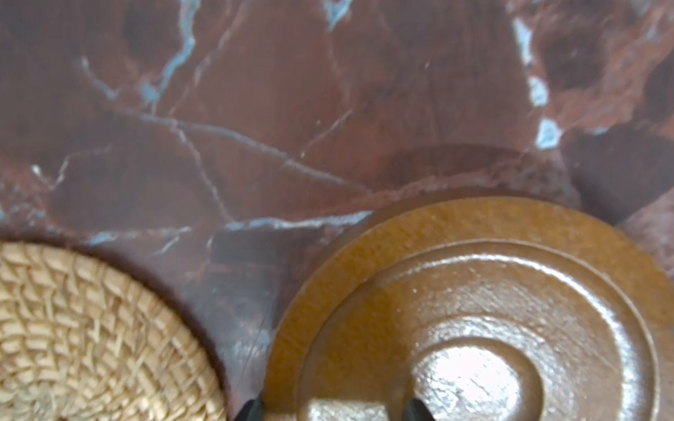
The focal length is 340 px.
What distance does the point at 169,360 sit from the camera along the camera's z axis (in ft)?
0.304

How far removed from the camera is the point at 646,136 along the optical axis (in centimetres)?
7.9

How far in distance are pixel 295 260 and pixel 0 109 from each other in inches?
3.17

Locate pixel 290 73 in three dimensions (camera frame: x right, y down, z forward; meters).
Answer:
(-0.011, -0.029, 0.079)

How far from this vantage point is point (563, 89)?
0.078m

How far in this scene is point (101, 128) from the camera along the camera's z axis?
84mm

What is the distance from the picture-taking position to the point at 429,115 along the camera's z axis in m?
0.080

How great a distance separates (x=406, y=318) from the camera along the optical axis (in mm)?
83

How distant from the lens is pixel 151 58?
0.262ft

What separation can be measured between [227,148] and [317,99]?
0.025 meters

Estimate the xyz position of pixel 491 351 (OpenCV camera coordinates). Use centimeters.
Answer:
(3.9, 3.3, 8.5)

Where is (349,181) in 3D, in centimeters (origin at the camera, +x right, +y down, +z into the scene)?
(0.3, -0.7, 8.5)

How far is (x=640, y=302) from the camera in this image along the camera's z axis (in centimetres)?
7.9

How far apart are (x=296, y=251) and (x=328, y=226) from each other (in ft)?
0.036

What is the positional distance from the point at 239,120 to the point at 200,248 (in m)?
0.033

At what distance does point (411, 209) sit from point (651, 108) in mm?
58

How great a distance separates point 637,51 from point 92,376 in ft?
0.518

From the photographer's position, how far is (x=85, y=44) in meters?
0.080

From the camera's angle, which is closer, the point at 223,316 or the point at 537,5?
the point at 537,5
